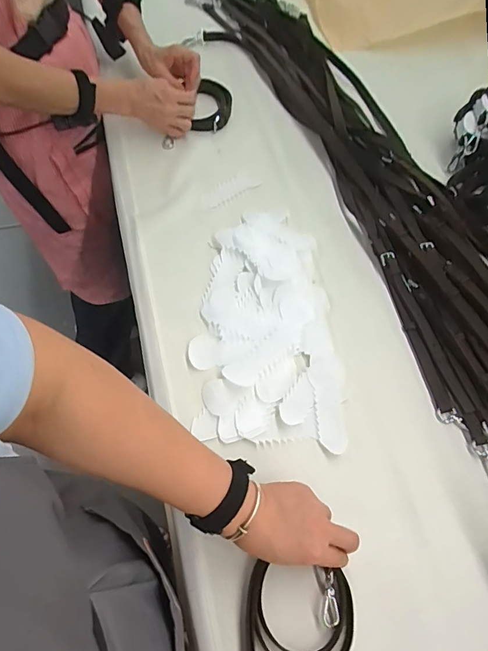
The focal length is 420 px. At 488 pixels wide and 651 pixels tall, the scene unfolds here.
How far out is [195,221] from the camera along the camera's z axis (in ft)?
2.215

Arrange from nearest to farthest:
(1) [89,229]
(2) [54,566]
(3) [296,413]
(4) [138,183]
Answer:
(2) [54,566], (3) [296,413], (4) [138,183], (1) [89,229]

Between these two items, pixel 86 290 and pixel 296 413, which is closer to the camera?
pixel 296 413

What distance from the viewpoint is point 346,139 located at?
2.474ft

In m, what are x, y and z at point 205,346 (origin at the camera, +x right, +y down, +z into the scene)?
(-0.050, 0.032, 0.552)

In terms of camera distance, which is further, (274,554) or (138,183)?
(138,183)

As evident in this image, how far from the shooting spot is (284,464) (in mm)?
485

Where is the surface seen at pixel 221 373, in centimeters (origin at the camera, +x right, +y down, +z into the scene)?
(-2.9, 6.5, 53.2)

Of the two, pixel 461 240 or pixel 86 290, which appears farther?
pixel 86 290

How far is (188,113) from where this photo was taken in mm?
747

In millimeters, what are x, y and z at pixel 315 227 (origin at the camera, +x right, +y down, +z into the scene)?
(109, -142, 673)

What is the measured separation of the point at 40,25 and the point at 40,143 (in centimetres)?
15.7

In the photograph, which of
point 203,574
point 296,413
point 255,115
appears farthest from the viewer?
point 255,115

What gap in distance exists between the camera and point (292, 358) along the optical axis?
548 mm

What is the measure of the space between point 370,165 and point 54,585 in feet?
2.376

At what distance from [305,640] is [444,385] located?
0.347 metres

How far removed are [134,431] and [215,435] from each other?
198 mm

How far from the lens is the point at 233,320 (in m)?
0.572

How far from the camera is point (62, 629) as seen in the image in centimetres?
17.7

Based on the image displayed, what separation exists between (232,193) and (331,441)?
16.60 inches

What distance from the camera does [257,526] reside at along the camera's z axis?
14.26 inches

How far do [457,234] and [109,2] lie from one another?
0.698 meters

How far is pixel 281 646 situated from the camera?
1.234 ft
